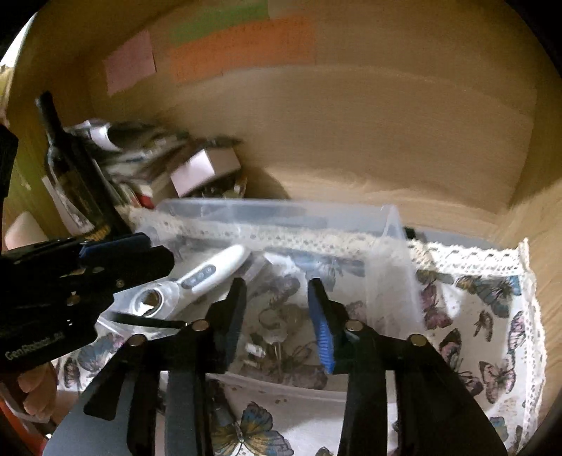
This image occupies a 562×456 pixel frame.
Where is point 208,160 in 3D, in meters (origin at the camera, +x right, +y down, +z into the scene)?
(-0.079, -0.086, 0.238)

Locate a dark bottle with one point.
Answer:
[70,168]

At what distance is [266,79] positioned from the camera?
213mm

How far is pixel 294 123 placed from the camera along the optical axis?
24.4cm

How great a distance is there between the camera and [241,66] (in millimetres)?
207

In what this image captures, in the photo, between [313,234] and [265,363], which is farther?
[313,234]

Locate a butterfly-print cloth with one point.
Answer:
(485, 298)

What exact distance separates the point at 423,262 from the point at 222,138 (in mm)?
313

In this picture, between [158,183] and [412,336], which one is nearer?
[412,336]

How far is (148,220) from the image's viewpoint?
28.1cm

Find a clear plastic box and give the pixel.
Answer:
[393,225]

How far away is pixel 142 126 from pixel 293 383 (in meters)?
0.385

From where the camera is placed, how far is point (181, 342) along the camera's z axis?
65 millimetres

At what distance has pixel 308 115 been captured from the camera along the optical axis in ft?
0.758

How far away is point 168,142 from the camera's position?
0.262m

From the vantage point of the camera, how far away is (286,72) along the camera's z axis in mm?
200

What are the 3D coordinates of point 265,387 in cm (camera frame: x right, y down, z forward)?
(-0.8, 12.5, 14.2)

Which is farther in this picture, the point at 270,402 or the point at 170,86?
the point at 170,86

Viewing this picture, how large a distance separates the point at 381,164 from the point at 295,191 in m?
0.129

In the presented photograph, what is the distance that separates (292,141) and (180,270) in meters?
0.216
